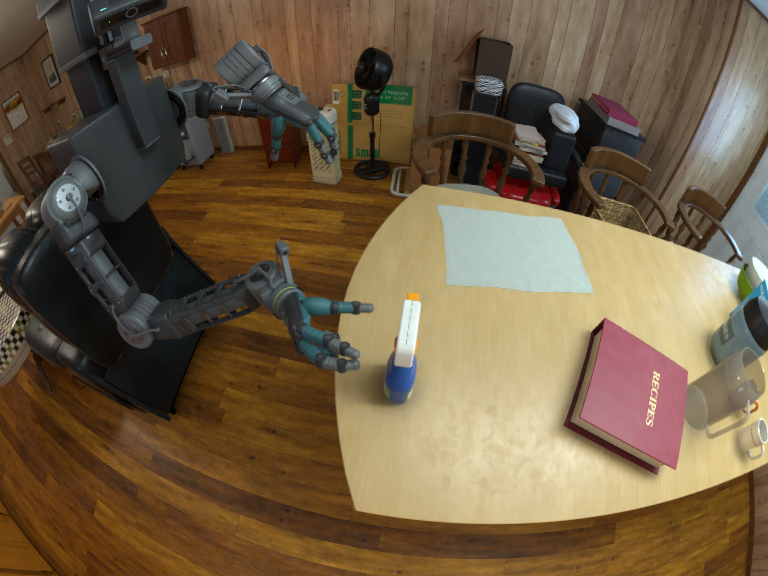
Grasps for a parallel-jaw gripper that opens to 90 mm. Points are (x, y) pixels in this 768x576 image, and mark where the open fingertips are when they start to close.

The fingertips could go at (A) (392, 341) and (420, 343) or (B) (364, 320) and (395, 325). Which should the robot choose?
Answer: A

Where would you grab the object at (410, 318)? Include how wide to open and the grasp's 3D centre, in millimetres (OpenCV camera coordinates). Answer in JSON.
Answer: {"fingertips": [[391, 330], [423, 334]], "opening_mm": 45, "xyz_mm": [33, 62, 431]}

